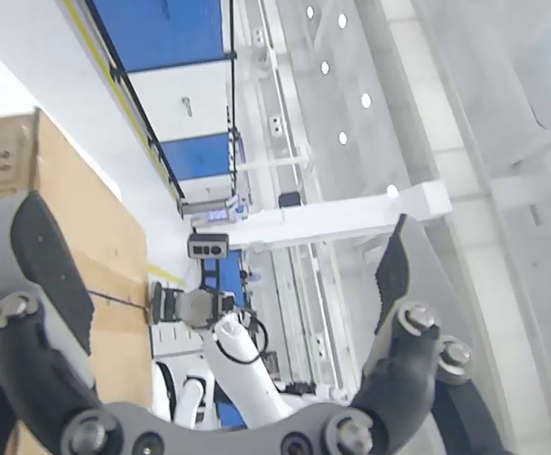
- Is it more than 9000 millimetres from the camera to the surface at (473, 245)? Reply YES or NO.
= NO
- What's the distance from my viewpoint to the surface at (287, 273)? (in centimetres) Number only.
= 722.1
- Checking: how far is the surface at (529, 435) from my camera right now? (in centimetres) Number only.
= 482.6
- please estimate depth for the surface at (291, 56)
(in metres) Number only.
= 6.575
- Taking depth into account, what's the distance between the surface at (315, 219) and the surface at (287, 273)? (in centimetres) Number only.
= 197.6
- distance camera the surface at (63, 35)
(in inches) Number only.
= 77.6
